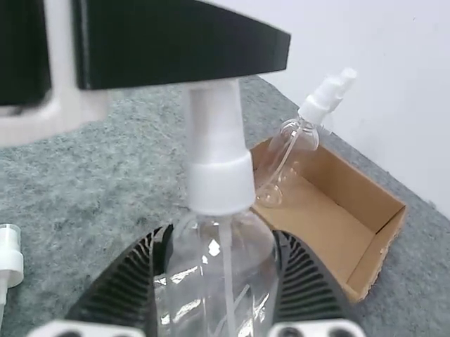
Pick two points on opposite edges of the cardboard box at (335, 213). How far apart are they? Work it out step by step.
Actual span ≈ 13.0 cm
Opposite edges: (297, 178), (384, 258)
Apparent span = √((384 − 297)² + (258 − 178)²) = 118 px
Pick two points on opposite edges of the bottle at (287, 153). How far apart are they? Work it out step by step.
Actual span ≈ 14.4 cm
Opposite edges: (258, 200), (337, 77)
Apparent span = √((337 − 258)² + (200 − 77)²) = 146 px
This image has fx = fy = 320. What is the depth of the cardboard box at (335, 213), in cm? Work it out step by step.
Depth = focal length × actual span / apparent span = 320 × 13.0 / 118 = 35.3 cm
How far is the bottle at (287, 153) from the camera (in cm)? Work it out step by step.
Depth = focal length × actual span / apparent span = 320 × 14.4 / 146 = 31.6 cm
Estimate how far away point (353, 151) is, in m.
0.492
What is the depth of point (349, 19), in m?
0.448
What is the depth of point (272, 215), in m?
0.329
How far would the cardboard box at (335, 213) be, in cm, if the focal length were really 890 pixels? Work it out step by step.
Depth = focal length × actual span / apparent span = 890 × 13.0 / 118 = 98.1 cm
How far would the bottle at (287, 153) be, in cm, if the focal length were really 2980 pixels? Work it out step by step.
Depth = focal length × actual span / apparent span = 2980 × 14.4 / 146 = 293.9 cm
